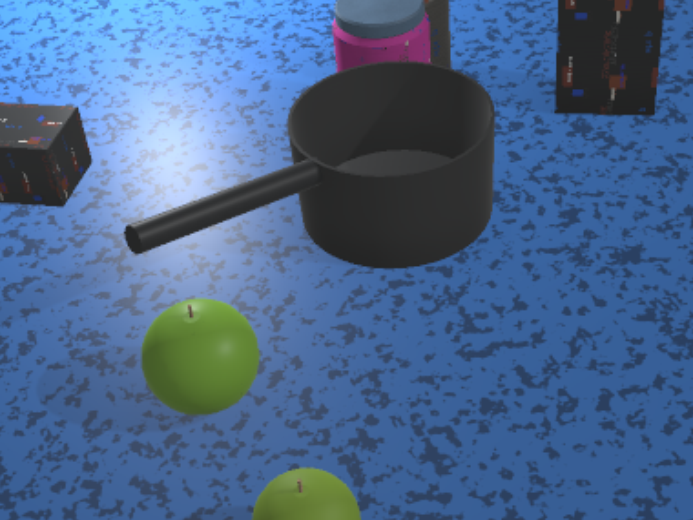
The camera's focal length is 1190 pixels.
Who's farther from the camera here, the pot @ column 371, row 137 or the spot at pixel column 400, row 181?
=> The pot @ column 371, row 137
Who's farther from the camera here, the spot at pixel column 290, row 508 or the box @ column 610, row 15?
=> The box @ column 610, row 15
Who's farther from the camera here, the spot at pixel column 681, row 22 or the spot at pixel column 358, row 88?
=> The spot at pixel column 681, row 22
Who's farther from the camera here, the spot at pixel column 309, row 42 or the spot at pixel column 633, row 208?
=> The spot at pixel column 309, row 42
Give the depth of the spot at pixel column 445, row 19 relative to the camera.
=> 113.9 cm
